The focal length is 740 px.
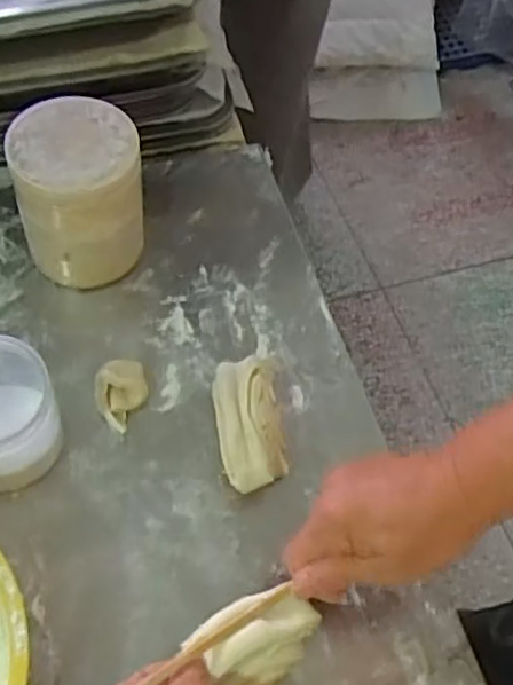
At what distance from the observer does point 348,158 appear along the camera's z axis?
1801 mm

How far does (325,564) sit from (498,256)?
137.8 cm

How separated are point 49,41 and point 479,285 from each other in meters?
1.229

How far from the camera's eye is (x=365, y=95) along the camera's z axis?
1.845 m

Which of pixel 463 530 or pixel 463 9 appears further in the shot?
pixel 463 9

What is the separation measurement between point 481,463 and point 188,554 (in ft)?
0.691

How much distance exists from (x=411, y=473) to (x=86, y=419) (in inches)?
9.65

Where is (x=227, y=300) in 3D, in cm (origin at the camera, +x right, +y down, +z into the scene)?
(-2.5, -3.5, 62.4)

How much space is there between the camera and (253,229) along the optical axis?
67.5 centimetres

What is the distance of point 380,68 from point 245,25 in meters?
0.678

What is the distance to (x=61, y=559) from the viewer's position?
502 millimetres

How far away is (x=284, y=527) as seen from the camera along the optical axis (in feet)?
1.741

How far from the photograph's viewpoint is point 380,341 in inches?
61.20

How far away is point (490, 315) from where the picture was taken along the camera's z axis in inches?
63.07

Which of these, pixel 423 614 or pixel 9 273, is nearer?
pixel 423 614

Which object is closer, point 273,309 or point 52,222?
point 52,222

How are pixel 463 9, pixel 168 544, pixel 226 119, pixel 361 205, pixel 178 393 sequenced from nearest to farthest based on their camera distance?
1. pixel 168 544
2. pixel 178 393
3. pixel 226 119
4. pixel 361 205
5. pixel 463 9

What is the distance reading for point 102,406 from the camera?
547 millimetres

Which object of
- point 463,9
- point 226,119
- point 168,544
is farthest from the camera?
point 463,9

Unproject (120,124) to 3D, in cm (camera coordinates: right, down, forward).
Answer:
(-10.2, -16.4, 55.1)

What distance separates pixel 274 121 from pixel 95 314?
0.952 metres

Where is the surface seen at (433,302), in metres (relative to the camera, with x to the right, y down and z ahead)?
(0.377, -0.084, 1.609)

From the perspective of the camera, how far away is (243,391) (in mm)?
530
